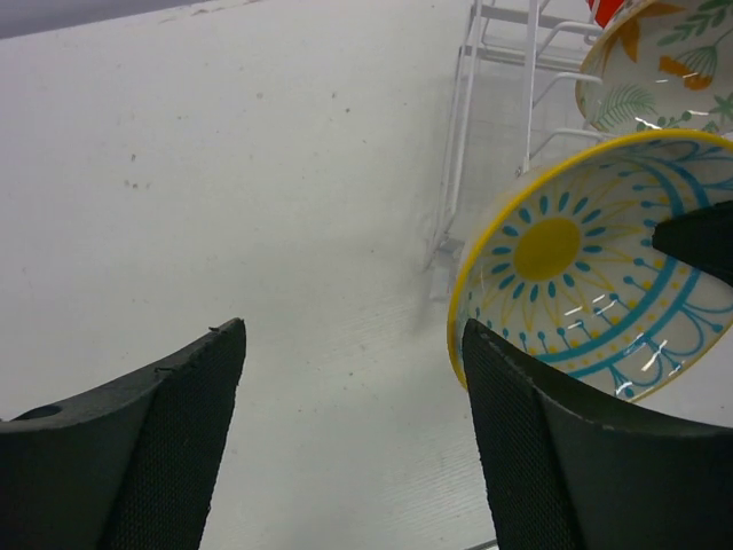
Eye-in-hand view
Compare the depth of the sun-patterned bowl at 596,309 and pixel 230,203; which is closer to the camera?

the sun-patterned bowl at 596,309

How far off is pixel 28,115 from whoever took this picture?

518 millimeters

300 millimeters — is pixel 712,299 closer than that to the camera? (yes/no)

yes

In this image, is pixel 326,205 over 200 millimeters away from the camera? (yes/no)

yes

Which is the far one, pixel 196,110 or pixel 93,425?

pixel 196,110

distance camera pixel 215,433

123 millimeters

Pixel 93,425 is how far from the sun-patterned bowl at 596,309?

198 millimeters

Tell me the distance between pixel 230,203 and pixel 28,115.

268 millimeters

